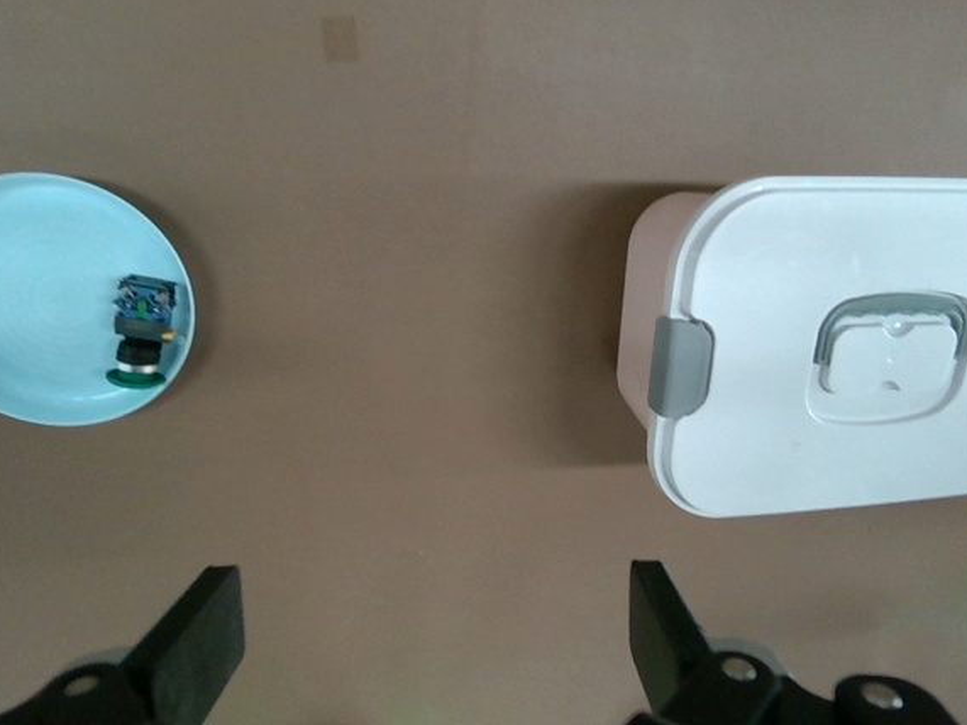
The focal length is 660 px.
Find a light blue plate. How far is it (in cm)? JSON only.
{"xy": [33, 246], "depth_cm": 46.0}
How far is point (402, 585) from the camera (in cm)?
60.4
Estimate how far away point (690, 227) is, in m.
0.39
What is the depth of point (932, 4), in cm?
53.0
